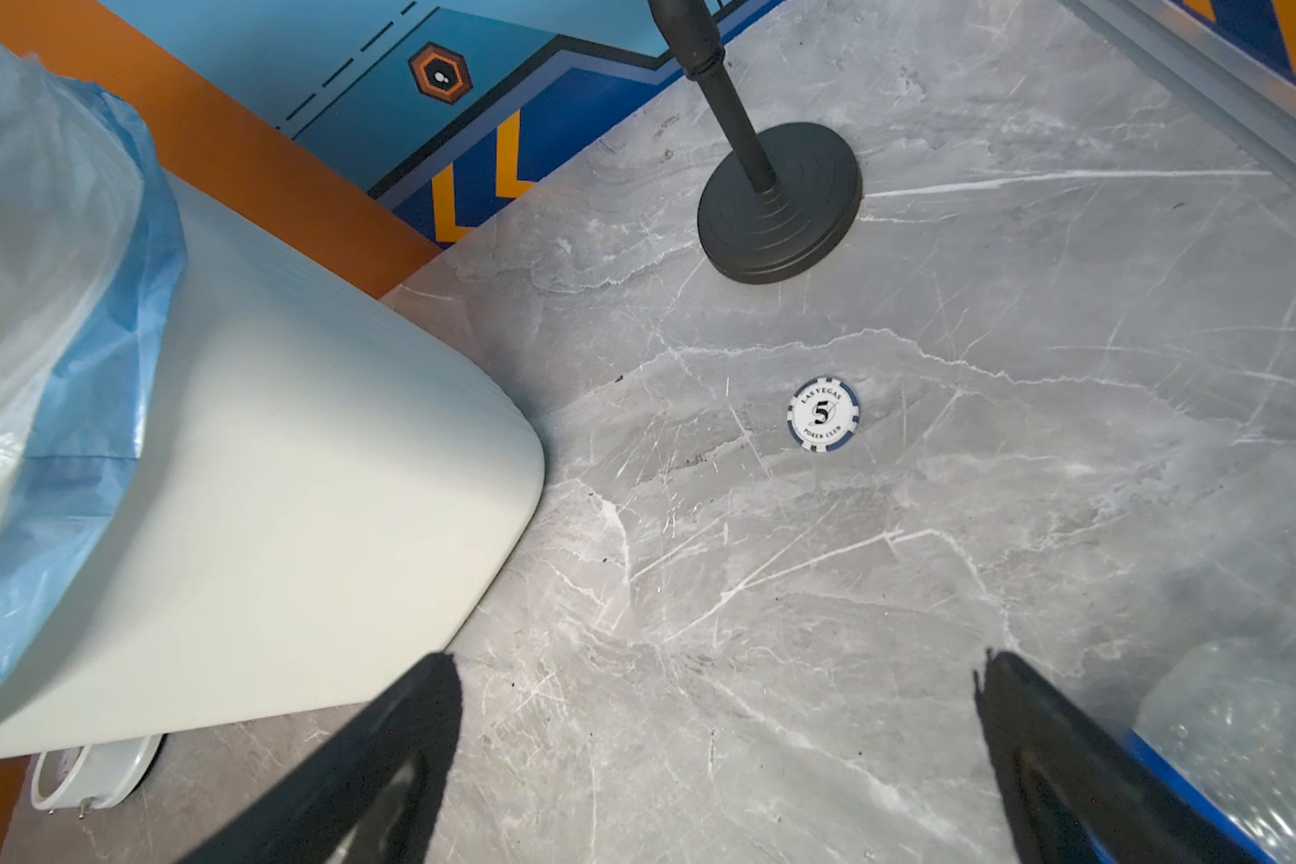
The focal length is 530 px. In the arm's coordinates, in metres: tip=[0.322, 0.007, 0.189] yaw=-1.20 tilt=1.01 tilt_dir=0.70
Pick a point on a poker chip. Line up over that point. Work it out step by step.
Poker chip: pixel (822, 406)
Where the gripper would land: (891, 666)
Error right in the picture ≈ -0.020 m
Error up in the picture ≈ 0.120 m
Picture right, in the arm's axes = (cos(yaw), sin(yaw)) = (cos(-1.20), sin(-1.20)) = (0.362, -0.932)
Picture up, in the arm's axes = (-sin(yaw), cos(yaw)) = (0.932, 0.362)
Move = error right × picture right + error up × picture up = -0.020 × (0.362, -0.932) + 0.120 × (0.932, 0.362) = (0.105, 0.062) m
Target = tip + move = (0.322, 0.007) + (0.105, 0.062) = (0.427, 0.069) m
Distance to move = √(0.105² + 0.062²) = 0.122 m
Lined up before moving (within 0.02 m)? 0.122 ≥ 0.02, so no
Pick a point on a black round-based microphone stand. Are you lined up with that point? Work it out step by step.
Black round-based microphone stand: pixel (780, 202)
Where the gripper would land: (891, 666)
Error right in the picture ≈ -0.029 m
Error up in the picture ≈ 0.247 m
Picture right, in the arm's axes = (cos(yaw), sin(yaw)) = (cos(-1.20), sin(-1.20)) = (0.362, -0.932)
Picture up, in the arm's axes = (-sin(yaw), cos(yaw)) = (0.932, 0.362)
Move = error right × picture right + error up × picture up = -0.029 × (0.362, -0.932) + 0.247 × (0.932, 0.362) = (0.220, 0.116) m
Target = tip + move = (0.322, 0.007) + (0.220, 0.116) = (0.542, 0.123) m
Distance to move = √(0.220² + 0.116²) = 0.249 m
Lined up (within 0.02 m)? 0.249 ≥ 0.02, so no
